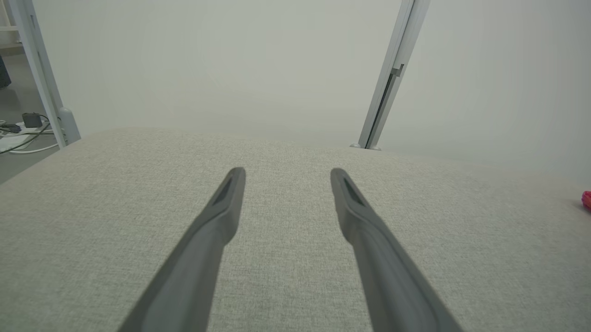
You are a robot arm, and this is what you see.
<question>Tell me which of the surface at (329, 294) and the surface at (450, 71) is more distant from the lens.</question>
<answer>The surface at (450, 71).</answer>
<question>The surface at (225, 193) — depth?</question>
<answer>8.5 cm.</answer>
<question>Kindly provide the distance between the surface at (99, 87) and the surface at (329, 294).</question>
<answer>89.9 cm.</answer>
<question>Need depth of the surface at (292, 113) from the camera.</question>
<answer>72.5 cm.</answer>
<question>Estimate depth: the surface at (401, 116).</question>
<answer>72.9 cm.</answer>
<question>Find the distance between the surface at (303, 84) and the camera.</question>
<answer>68.1 cm.</answer>
<question>In this picture, how far from the camera is the surface at (99, 87)?</question>
<answer>69.9 cm.</answer>
